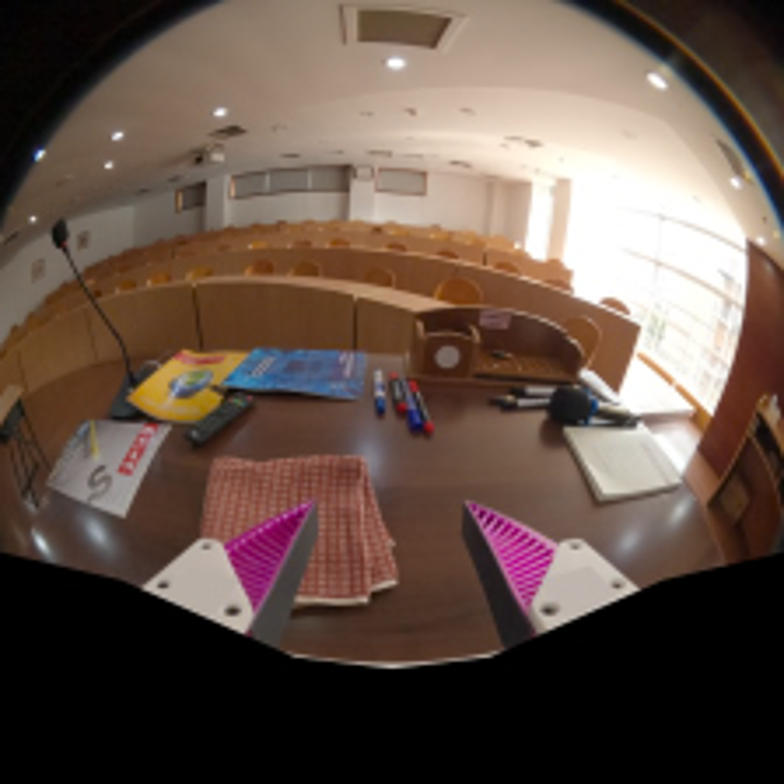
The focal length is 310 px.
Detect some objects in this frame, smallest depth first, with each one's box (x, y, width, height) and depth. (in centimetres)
red checkered cloth: [200, 455, 199, 151], 26.9 cm
white notebook: [564, 427, 118, 73], 43.0 cm
black remote control: [186, 392, 66, 52], 45.2 cm
marker pen: [402, 378, 22, 52], 50.5 cm
yellow book: [130, 350, 118, 74], 52.0 cm
black microphone: [550, 388, 90, 39], 52.5 cm
wooden desk organizer: [410, 308, 174, 77], 59.6 cm
blue book: [224, 350, 144, 49], 62.0 cm
wooden chair: [564, 315, 38, 53], 184.5 cm
wooden chair: [364, 266, 32, 21], 246.7 cm
wooden chair: [434, 276, 49, 28], 249.2 cm
wooden chair: [287, 259, 35, 17], 276.4 cm
wooden chair: [245, 259, 28, 17], 288.3 cm

